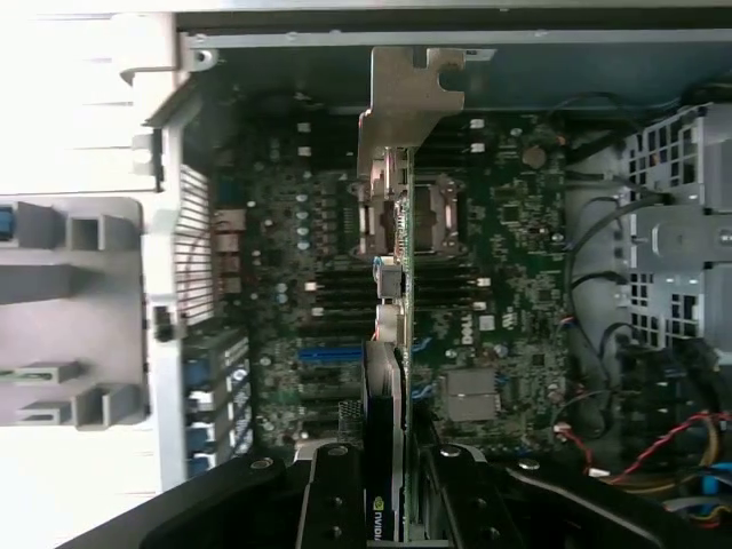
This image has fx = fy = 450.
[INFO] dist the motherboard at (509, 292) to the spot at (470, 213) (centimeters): 7.9
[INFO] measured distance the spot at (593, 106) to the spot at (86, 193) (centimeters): 45.8
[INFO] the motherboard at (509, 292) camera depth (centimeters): 40.3
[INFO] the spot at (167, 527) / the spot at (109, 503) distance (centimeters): 43.1
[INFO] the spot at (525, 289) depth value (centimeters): 40.3
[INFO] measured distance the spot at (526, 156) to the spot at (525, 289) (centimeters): 11.8
